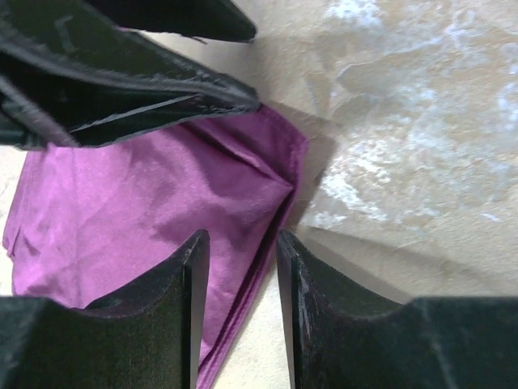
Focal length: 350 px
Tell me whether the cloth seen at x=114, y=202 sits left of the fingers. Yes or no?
yes
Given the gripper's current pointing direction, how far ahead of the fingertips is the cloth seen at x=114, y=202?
6.2 cm
